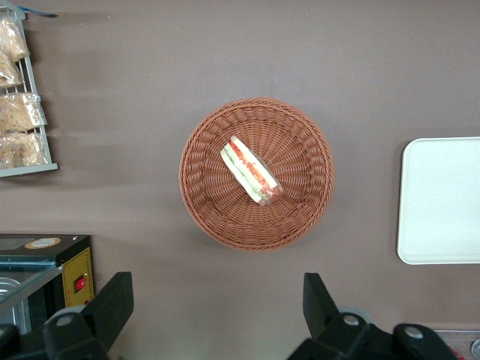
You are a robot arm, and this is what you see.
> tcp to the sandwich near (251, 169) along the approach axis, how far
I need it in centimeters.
Approximately 34.5 centimeters.
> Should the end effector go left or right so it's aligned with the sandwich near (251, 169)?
For the sandwich near (251, 169), it's right.
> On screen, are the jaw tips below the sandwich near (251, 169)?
Yes.
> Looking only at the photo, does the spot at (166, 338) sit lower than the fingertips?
Yes.
